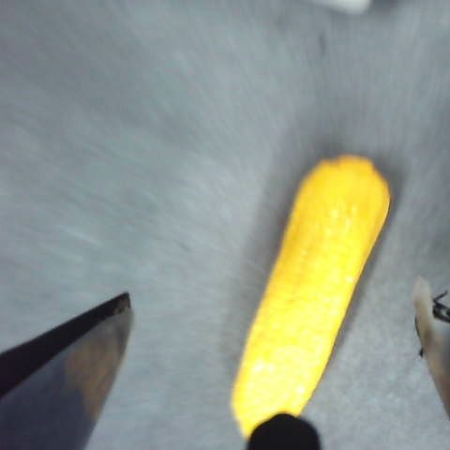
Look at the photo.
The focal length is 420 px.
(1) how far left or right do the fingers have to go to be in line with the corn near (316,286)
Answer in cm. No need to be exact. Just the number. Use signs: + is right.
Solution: 2
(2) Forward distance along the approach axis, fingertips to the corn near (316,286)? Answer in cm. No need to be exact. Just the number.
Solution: 5
